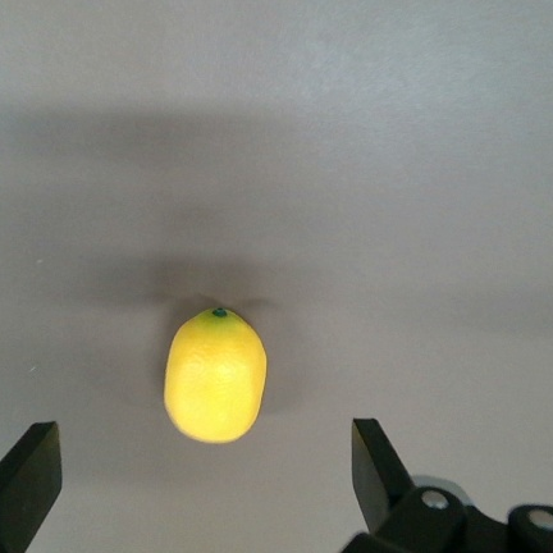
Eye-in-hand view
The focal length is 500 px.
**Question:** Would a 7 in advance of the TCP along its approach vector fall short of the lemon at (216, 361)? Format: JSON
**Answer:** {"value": false}

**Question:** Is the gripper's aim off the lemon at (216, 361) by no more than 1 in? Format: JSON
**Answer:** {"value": true}

